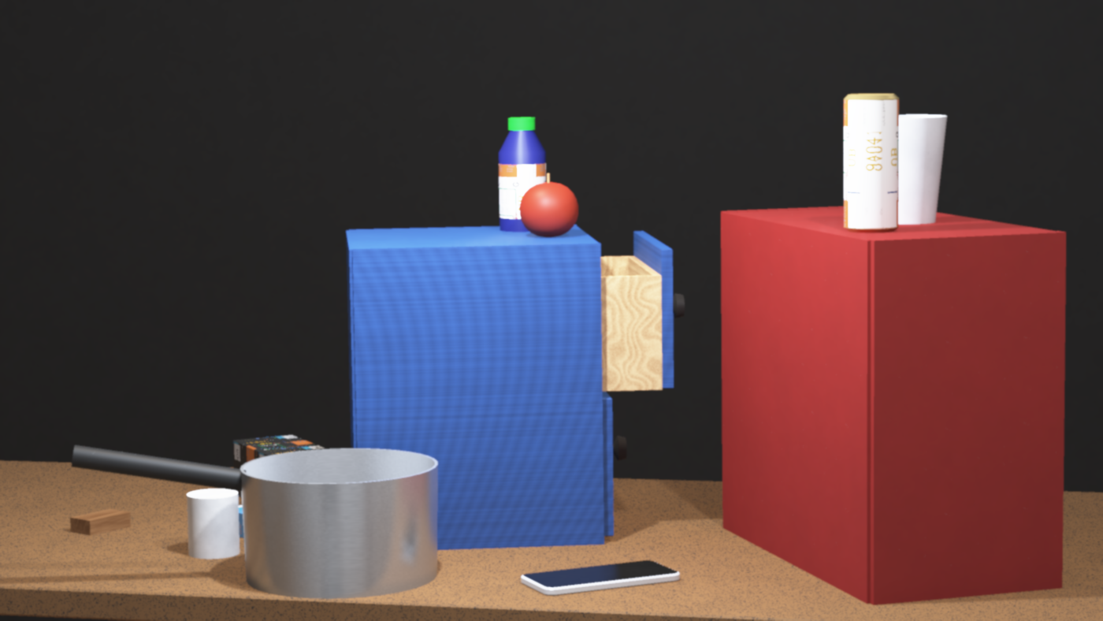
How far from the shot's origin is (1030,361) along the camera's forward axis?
2389 millimetres

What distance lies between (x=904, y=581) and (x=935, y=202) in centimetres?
39.9

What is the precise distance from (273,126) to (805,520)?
2.97 meters

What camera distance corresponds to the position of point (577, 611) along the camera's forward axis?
2.37m

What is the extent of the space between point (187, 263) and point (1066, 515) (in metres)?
2.92

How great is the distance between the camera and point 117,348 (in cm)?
537.2

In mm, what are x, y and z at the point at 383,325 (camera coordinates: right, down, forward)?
(-177, 15, 2608)

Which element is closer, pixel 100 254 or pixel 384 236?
pixel 384 236

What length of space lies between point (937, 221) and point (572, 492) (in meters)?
0.48

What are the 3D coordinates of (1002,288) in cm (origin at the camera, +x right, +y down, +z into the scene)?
(43.3, -2.1, 237.2)

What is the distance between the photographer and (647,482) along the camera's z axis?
118.42 inches

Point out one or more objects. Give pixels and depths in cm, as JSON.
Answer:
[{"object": "block", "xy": [100, 522], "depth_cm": 275.2}, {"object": "bottle", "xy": [518, 170], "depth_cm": 277.4}]

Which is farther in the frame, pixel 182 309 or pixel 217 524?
pixel 182 309

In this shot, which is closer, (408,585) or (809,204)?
(408,585)

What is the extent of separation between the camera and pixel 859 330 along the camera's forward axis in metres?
2.36

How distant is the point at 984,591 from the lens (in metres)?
2.40

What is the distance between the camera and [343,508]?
2414mm

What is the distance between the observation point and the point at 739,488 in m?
2.68
